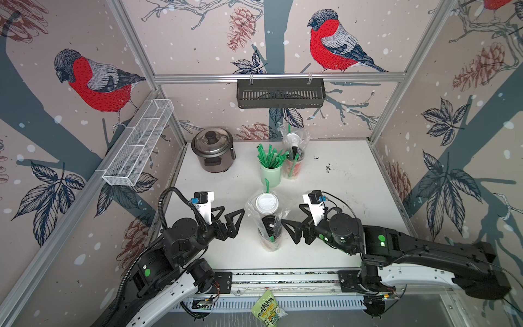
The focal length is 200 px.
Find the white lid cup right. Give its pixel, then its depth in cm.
(294, 138), 99.6 cm
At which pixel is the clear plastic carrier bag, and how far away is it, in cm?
(295, 139), 99.2 cm
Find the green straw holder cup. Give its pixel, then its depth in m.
(273, 175), 0.924 m
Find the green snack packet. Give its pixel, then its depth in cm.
(266, 307), 69.5 cm
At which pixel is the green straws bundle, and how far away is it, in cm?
(272, 159), 98.0 cm
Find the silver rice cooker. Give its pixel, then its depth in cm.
(214, 149), 94.4 cm
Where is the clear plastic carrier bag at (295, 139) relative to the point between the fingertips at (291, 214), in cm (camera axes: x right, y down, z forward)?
6.3, -27.3, 35.1
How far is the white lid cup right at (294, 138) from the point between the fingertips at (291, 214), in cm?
45.5
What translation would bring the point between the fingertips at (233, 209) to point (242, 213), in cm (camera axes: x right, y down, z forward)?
3.4, 0.0, -4.0
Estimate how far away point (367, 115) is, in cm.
115.6
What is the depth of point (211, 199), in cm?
56.9
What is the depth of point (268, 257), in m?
0.816
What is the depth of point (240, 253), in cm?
83.6
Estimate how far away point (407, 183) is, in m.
0.951
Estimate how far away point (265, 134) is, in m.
1.252
